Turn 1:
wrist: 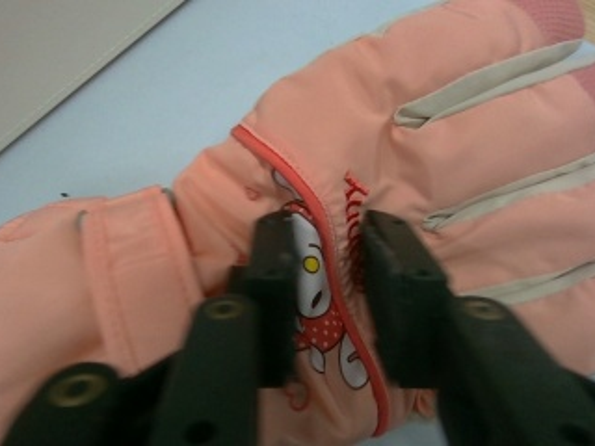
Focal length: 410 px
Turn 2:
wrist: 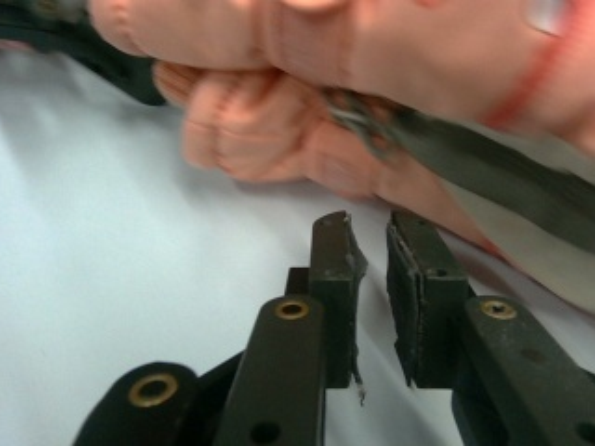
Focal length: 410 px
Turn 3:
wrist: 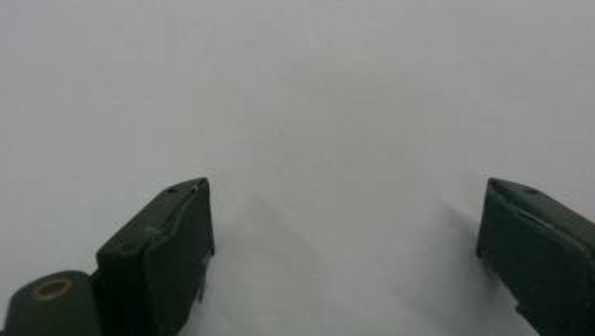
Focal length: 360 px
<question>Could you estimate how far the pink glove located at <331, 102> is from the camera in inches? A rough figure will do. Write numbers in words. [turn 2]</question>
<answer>Five inches.</answer>
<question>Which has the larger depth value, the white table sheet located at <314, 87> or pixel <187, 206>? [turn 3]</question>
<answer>The white table sheet located at <314, 87>.</answer>
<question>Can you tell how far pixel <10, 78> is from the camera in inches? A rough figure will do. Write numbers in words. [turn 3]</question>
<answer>Six inches.</answer>
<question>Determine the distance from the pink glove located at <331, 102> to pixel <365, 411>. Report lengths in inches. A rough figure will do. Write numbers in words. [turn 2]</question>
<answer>Four inches.</answer>
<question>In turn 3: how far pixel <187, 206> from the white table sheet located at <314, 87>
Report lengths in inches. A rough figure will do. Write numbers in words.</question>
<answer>Three inches.</answer>
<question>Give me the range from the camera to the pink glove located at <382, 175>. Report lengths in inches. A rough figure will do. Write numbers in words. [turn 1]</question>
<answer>Four inches.</answer>
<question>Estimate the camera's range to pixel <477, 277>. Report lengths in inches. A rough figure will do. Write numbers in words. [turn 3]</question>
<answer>Four inches.</answer>
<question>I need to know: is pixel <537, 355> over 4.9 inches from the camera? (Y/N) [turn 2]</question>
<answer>N.</answer>
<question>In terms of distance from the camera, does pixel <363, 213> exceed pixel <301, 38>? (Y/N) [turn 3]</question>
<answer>N.</answer>
